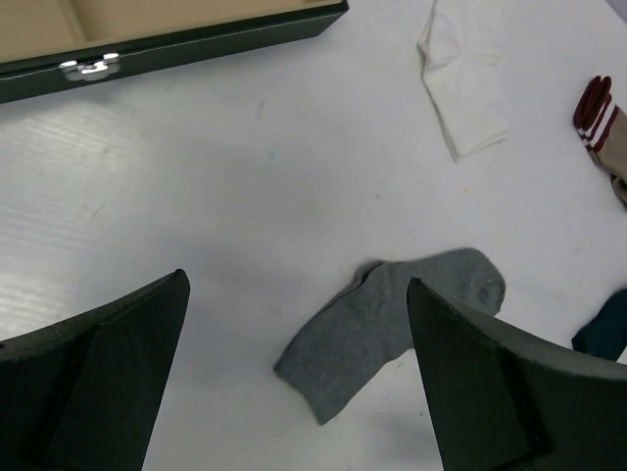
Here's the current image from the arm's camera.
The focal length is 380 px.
What side-to-side motion aligns the claw with the sock at column 360, row 333?
1.9 in right
If I'm looking through this camera, how far away is the sock at column 360, row 333?
13.6 in
